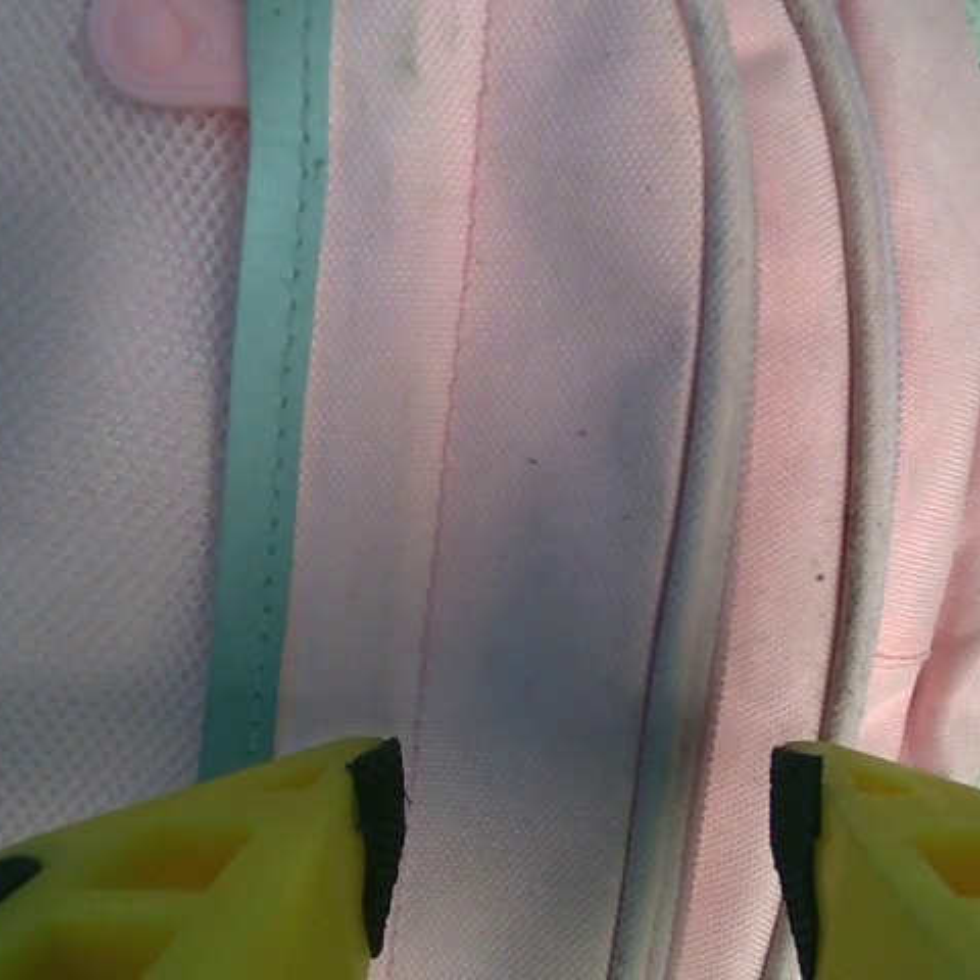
Should the jaws be shifted right to match up with the pink strap clip at pixel <172, 52>?
No.
Estimate the sideways and vertical offset of the backpack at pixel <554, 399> from the gripper's line of sight. Use mm.
4 millimeters left, 38 millimeters up.
Please report the up or down distance, in the wrist camera image, between the gripper's pointing line and the pink strap clip at pixel <172, 52>. Use mm.
76 millimeters up.
How far must you still advance to be level with the pink strap clip at pixel <172, 52> (mm)?
30 millimeters.
how far ahead of the gripper tips is the backpack along its axis
Use mm.
25 millimeters.
